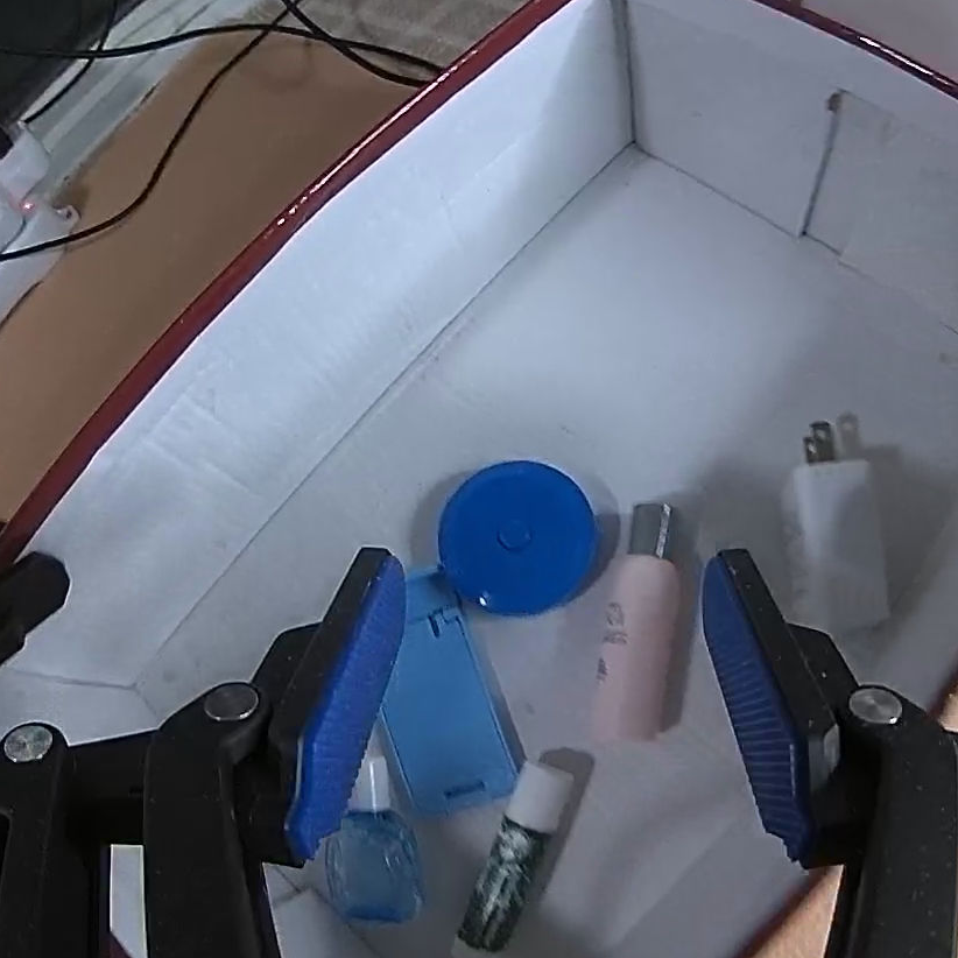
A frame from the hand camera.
Looking at the round blue disc, how wide is it? Use centimetres. Use a full sentence.
=> Edge to edge, the round blue disc spans 4.9 centimetres.
Depth of the round blue disc from the viewer? Use centimetres. Use a full sentence.
=> The camera depth at the round blue disc is 21.5 centimetres.
What's the depth of the small blue bottle in this frame? Use centimetres. Use a full sentence.
=> The depth of the small blue bottle is 17.1 centimetres.
